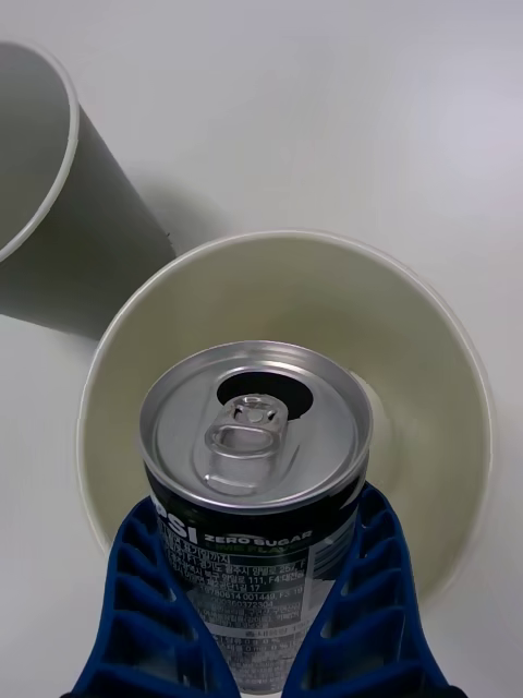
> Let me know the depth of the green bin at (435,360).
(A) 0.13 m
(B) 0.26 m
(C) 0.53 m
B
> Measured from the camera, is the spot at pixel (360,111) farther than the spot at pixel (372,275)?
(A) Yes
(B) No
A
> Estimate depth: the spot at pixel (427,146).
(A) 0.97 m
(B) 0.48 m
B
> Tell me which of the spot at pixel (26,218) and the spot at pixel (280,21) sits nearer to the lens.
(A) the spot at pixel (280,21)
(B) the spot at pixel (26,218)
B
> From the spot at pixel (280,21), how far is the green bin at (435,360)?
(A) 0.90 m
(B) 0.54 m
(C) 1.51 m
(D) 0.32 m
B
> How far does the spot at pixel (82,348) lie from the point of view of this shot?
(A) 0.50 m
(B) 1.04 m
(C) 2.13 m
A
